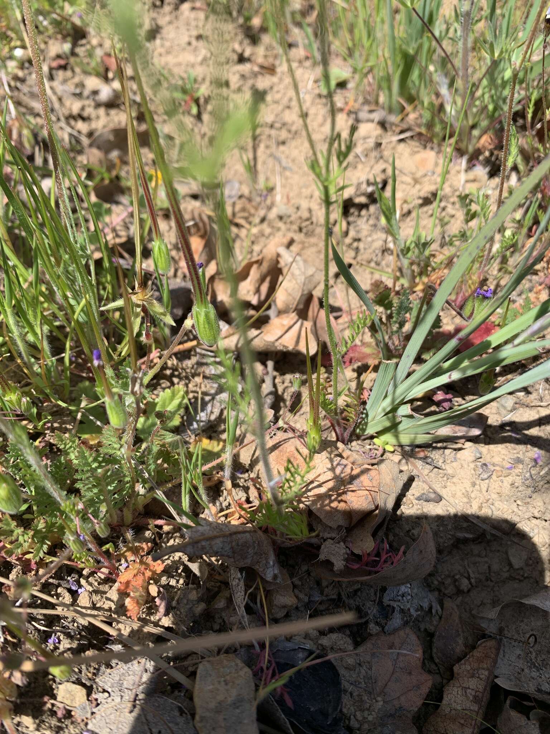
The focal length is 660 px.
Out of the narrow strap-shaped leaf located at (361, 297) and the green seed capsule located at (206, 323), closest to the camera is the green seed capsule.
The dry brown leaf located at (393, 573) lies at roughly 20.2 centimetres from the camera.
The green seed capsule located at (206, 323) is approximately 0.6 centimetres in width.
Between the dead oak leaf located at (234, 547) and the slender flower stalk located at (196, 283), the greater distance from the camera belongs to the dead oak leaf.
